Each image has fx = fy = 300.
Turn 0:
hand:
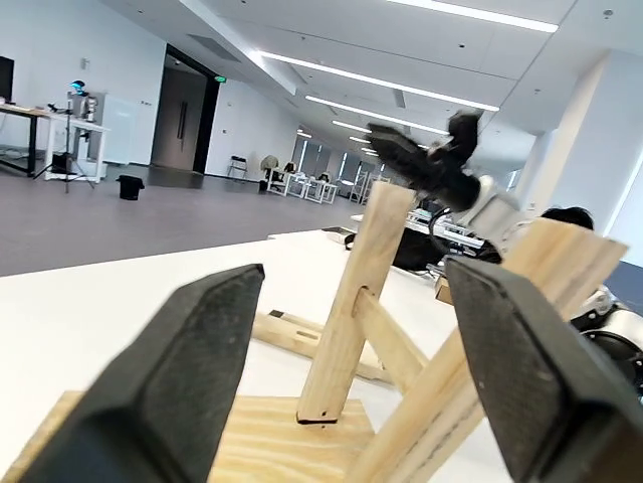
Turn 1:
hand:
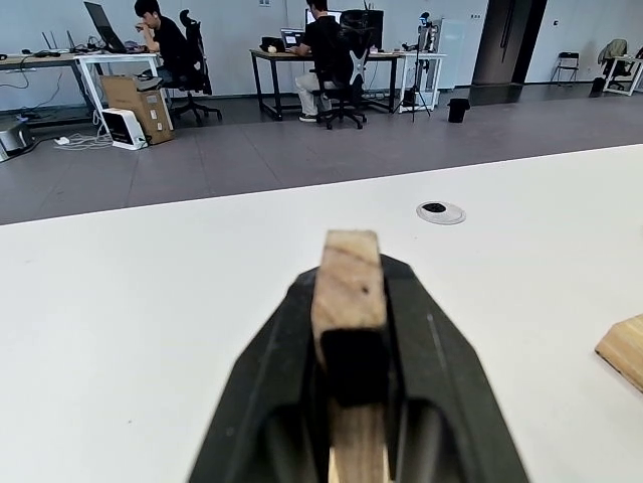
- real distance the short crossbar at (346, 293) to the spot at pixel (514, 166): 540 millimeters.
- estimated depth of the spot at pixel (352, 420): 69 millimeters.
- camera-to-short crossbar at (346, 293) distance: 65 millimeters.
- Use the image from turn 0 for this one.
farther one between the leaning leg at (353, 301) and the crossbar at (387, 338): The leaning leg.
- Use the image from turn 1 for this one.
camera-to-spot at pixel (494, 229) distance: 347 millimeters.
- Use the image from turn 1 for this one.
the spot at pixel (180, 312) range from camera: 235 millimeters.
